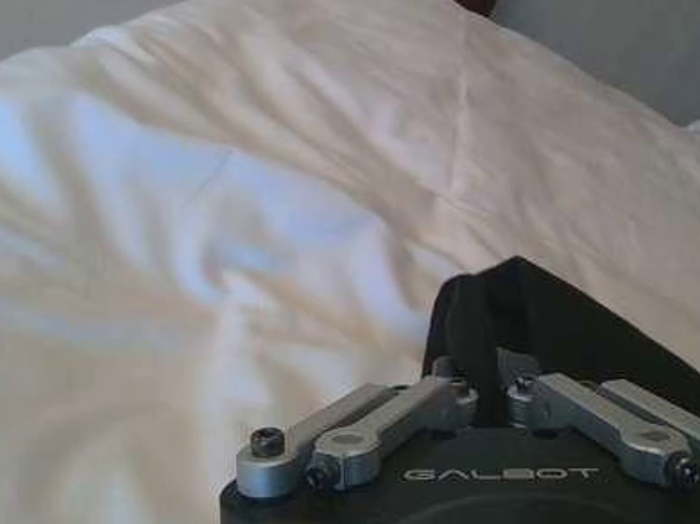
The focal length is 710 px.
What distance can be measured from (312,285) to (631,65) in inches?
140.05

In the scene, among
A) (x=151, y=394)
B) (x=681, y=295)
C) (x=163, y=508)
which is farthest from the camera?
(x=681, y=295)

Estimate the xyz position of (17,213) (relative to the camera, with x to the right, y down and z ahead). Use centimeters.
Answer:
(-13.6, -2.1, 30.9)

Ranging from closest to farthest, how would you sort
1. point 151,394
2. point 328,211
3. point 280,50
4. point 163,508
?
point 163,508 → point 151,394 → point 328,211 → point 280,50

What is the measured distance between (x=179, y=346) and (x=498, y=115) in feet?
1.762

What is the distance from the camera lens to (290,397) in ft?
0.954

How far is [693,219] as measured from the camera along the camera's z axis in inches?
29.32

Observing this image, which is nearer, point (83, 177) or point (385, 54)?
point (83, 177)

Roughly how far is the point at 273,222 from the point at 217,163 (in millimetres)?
47

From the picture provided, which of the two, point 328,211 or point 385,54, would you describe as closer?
point 328,211

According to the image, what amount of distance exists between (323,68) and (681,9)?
3.330 metres

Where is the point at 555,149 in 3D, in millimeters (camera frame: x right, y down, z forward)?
(221, -121, 734)

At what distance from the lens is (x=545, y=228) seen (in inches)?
20.92

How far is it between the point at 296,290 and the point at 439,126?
310 millimetres

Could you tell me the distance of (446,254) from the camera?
0.407m

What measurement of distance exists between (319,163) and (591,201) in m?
0.311

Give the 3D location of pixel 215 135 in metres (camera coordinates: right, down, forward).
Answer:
(-0.076, -0.074, 0.415)

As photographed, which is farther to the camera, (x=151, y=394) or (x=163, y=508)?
(x=151, y=394)

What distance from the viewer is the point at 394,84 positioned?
654mm

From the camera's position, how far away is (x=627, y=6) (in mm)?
3297

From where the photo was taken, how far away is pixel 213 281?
0.330m

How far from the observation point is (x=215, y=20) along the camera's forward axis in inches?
24.78

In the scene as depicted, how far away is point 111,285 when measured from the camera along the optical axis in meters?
0.304
